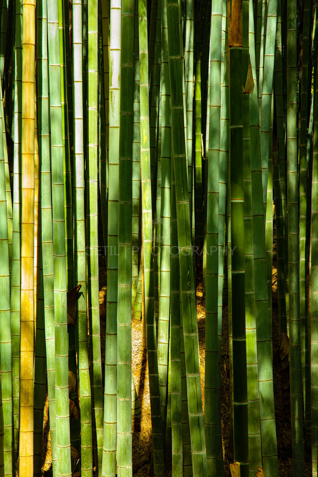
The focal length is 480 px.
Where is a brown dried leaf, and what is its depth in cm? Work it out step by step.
Position in the image: (249, 79)
Edge pixels: (249, 92), (250, 57)
Span in the image = sqrt((250 - 249)^2 + (92 - 57)^2) = 35 px
Real span ≈ 24.0 cm
Distance from the camera = focal length * real span / span in the image = 480 * 24.0 / 35 = 329.1 cm
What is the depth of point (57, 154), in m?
4.053
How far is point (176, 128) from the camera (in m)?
3.564
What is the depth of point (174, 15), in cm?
343.9
